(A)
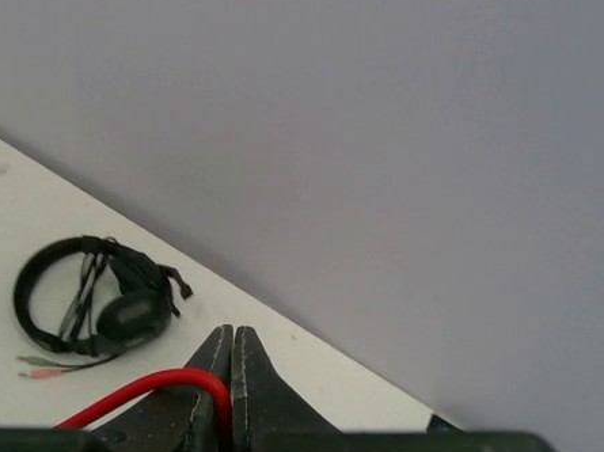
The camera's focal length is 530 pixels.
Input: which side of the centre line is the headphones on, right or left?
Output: left
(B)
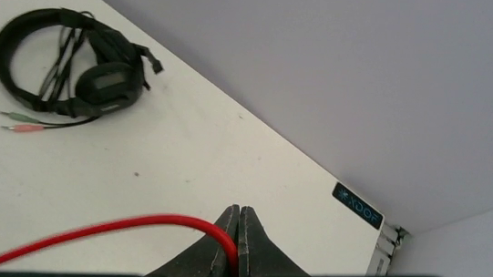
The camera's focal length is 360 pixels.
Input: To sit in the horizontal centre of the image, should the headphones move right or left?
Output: right
